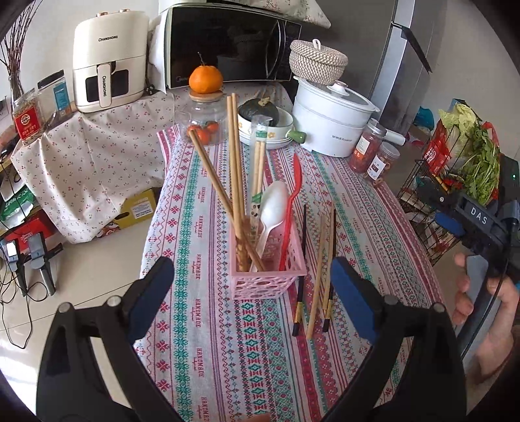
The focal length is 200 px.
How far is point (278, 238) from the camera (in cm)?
24.8
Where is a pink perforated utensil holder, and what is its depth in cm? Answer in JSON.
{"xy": [268, 279], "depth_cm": 20.0}
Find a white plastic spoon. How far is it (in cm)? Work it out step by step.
Location: (273, 208)
Edges: (259, 217), (282, 221)
Apparent size = sqrt((282 - 259)^2 + (221 - 217)^2) = 23 px
Real size: about 2.7 cm
Distance from the camera = focal length * real size / apparent size = 200 * 2.7 / 23 = 23.5 cm
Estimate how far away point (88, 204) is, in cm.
45.5
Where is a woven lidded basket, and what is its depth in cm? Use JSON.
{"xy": [317, 62], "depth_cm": 39.7}
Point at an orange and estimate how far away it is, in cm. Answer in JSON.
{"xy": [205, 79], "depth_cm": 37.2}
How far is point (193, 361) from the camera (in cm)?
18.2
